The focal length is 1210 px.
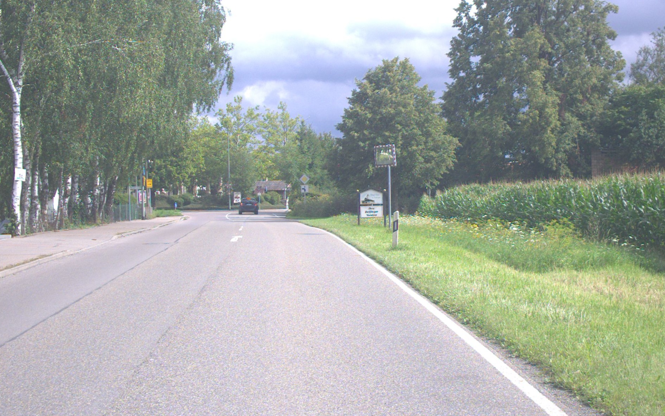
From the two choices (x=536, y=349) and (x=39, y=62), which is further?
(x=39, y=62)

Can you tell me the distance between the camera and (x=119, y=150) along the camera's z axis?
164 ft

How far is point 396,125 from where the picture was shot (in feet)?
253

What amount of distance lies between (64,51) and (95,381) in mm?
28365

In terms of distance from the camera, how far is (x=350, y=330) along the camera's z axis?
12755 millimetres

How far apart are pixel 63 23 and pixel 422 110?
42.9 meters

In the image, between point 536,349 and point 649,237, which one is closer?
point 536,349

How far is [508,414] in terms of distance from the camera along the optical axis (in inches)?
325

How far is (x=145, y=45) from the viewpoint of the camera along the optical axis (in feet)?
128

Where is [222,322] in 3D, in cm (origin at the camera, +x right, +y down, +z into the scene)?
(-123, 128, 1360)

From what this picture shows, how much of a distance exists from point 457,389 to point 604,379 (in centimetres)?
119

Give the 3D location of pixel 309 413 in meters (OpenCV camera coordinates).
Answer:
(-0.16, 1.37, 8.15)

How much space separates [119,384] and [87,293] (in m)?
7.70

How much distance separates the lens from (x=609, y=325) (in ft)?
41.6

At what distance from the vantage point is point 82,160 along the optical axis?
40988 millimetres

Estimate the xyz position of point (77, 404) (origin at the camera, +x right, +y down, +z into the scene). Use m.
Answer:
(-1.79, 1.37, 8.54)

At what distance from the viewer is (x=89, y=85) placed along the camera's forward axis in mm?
40136

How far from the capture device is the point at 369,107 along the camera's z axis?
77.2 meters

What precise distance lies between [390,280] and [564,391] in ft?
35.0

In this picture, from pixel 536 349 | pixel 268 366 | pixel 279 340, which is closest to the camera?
pixel 268 366

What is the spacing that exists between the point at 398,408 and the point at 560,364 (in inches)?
85.9

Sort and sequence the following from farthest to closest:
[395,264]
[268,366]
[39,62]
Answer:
[39,62] → [395,264] → [268,366]
